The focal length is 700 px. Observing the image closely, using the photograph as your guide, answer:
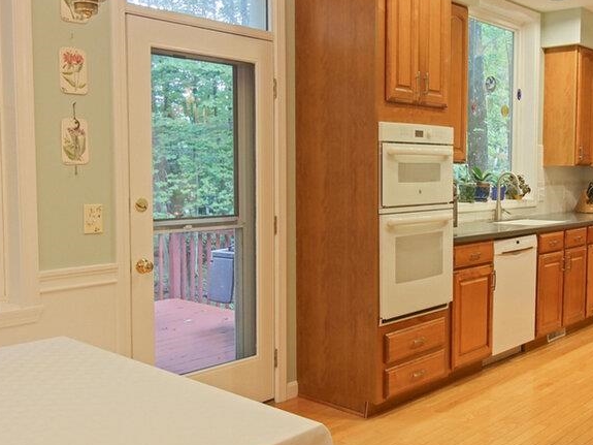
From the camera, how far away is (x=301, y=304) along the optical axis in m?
4.05

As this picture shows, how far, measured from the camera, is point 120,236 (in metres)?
3.20

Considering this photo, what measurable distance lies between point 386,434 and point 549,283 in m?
2.23

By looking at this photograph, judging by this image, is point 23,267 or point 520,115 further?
point 520,115

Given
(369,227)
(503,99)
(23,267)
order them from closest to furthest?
(23,267) < (369,227) < (503,99)

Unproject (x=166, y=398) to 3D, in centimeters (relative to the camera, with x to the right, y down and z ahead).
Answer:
(-30, 41, 166)

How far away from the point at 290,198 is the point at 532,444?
6.00ft

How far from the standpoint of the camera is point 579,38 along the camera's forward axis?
6092 millimetres

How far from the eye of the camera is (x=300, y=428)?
57.8 inches

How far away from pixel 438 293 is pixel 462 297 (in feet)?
0.96

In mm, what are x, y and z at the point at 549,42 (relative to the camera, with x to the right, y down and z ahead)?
(2310, -1633, 6294)

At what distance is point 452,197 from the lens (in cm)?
413

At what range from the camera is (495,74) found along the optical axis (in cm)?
602

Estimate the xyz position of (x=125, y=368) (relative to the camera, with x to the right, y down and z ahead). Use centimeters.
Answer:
(-46, 39, 190)

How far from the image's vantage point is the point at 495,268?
14.8ft

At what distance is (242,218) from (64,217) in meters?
1.07

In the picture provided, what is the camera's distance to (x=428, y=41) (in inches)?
155

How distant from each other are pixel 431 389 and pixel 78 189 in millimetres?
2374

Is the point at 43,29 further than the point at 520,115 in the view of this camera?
No

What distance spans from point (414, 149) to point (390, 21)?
0.69 metres

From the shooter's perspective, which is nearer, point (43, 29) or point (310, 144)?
point (43, 29)

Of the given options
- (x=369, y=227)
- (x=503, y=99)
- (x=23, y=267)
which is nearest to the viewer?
(x=23, y=267)

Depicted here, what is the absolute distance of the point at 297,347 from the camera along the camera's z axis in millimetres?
4081
